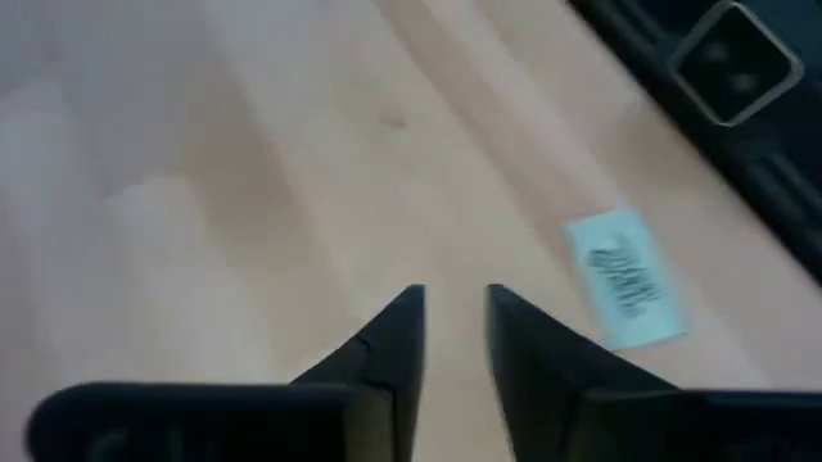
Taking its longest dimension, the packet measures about 6.3 centimeters.
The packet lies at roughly 19.3 centimeters from the camera.
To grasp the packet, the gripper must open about 3.8 centimeters.
